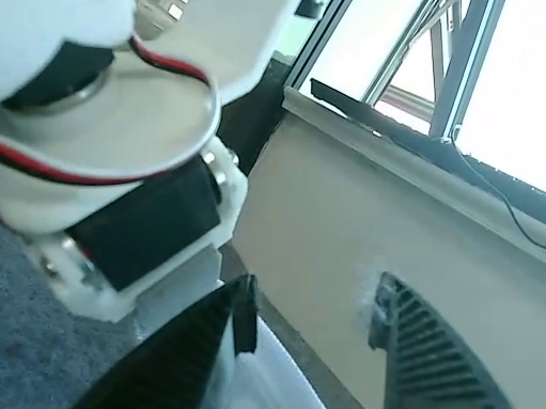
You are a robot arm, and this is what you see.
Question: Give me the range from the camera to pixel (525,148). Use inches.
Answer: 32.6in

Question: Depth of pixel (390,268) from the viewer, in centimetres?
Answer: 55.1cm

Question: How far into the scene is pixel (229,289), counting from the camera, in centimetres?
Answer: 12.1cm

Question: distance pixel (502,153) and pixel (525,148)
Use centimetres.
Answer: 4.0cm

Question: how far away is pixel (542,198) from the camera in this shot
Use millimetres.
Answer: 434mm

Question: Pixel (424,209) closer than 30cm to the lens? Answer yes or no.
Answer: No

